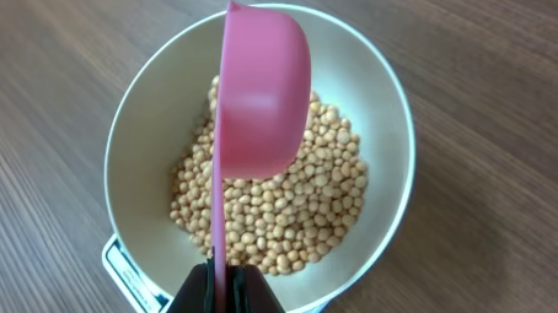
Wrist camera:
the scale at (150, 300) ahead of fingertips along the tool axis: 15 cm
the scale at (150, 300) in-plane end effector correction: Left by 6 cm; down by 16 cm
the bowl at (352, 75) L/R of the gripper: Right
